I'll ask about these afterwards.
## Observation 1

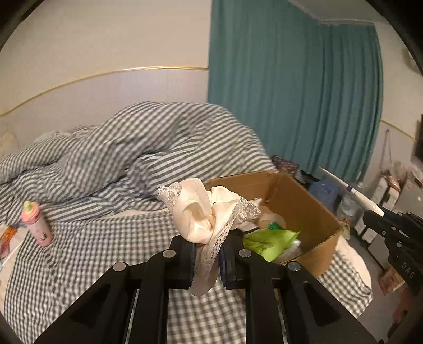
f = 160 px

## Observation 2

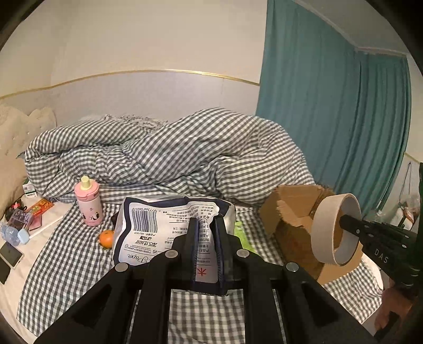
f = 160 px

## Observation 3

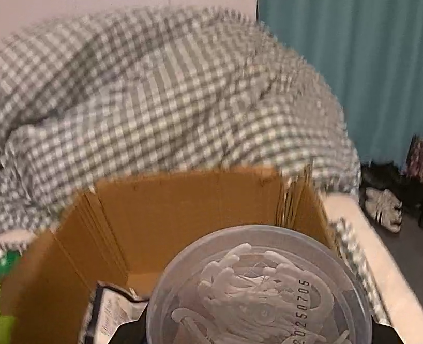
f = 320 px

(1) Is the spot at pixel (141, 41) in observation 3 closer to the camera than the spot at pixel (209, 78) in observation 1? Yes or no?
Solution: Yes.
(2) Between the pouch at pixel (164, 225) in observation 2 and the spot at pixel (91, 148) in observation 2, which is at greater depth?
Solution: spot at pixel (91, 148) in observation 2
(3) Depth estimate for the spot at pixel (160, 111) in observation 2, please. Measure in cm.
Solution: 121.6
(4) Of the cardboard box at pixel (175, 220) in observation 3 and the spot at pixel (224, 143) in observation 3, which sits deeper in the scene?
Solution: spot at pixel (224, 143) in observation 3
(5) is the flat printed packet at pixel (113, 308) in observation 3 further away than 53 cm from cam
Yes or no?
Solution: No.
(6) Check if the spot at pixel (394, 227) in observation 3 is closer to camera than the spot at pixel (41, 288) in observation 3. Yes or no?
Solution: No.
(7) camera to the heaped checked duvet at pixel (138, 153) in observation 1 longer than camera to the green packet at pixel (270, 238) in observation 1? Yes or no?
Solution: Yes.
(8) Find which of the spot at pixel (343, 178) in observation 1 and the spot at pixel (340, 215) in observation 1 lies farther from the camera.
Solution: spot at pixel (343, 178) in observation 1
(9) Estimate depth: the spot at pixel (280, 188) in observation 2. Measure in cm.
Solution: 47.8
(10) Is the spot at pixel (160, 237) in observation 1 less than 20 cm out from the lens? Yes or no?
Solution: No.
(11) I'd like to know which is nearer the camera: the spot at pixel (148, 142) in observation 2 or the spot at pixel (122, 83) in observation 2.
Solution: spot at pixel (148, 142) in observation 2
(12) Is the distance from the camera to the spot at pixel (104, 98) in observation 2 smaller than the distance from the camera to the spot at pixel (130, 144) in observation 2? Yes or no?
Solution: No.
